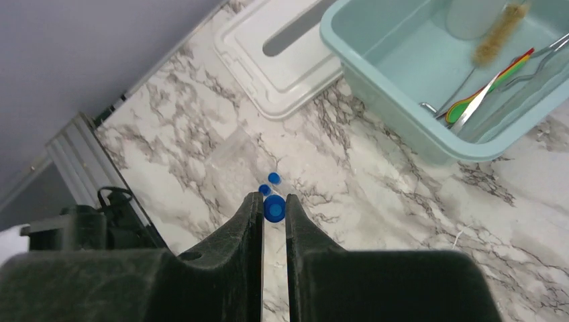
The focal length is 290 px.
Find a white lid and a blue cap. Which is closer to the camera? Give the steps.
White lid: at (281, 80), depth: about 44.4 cm
Blue cap: at (273, 204), depth: about 13.7 cm
Comparison: 13.7 < 44.4
Closer: blue cap
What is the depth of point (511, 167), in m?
0.350
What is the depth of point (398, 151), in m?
0.389
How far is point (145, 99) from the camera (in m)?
0.524
